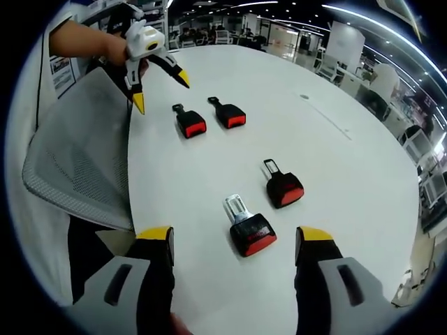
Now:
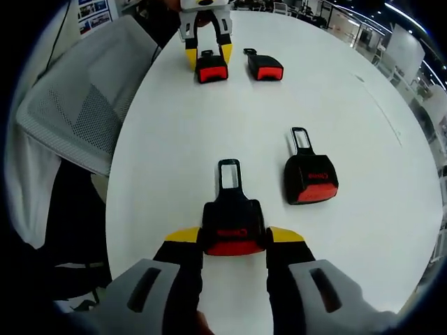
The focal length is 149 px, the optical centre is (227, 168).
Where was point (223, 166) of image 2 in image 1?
[229, 201]
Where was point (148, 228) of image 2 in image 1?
[189, 256]
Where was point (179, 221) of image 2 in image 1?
[212, 243]
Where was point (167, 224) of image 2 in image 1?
[203, 248]
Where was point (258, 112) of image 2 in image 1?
[236, 155]
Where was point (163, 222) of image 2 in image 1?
[200, 248]
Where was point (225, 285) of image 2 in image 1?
[259, 273]
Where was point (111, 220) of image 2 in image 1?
hidden
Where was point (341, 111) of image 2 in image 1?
[294, 132]
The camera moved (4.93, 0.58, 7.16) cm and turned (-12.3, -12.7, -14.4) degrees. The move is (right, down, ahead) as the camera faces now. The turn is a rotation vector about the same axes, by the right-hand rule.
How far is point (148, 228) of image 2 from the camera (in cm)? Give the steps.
Same point in image 1: (189, 256)
Lens distortion: too large to triangulate
Depth by eye ≈ 13.1 cm
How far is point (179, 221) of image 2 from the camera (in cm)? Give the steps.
Same point in image 1: (212, 243)
Lens distortion: too large to triangulate
Depth by eye ≈ 13.5 cm
